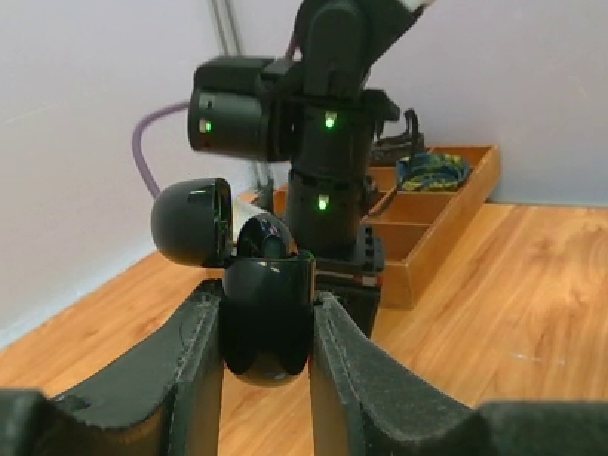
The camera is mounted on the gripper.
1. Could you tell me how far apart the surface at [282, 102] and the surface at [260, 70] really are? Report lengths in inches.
Approx. 1.0 in
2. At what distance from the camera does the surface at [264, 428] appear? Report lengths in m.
Approx. 0.454 m
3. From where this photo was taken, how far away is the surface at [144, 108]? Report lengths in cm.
Approx. 84.5 cm
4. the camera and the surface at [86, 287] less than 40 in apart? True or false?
True
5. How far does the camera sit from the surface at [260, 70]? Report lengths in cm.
Approx. 38.0 cm
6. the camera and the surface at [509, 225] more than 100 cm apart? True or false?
False
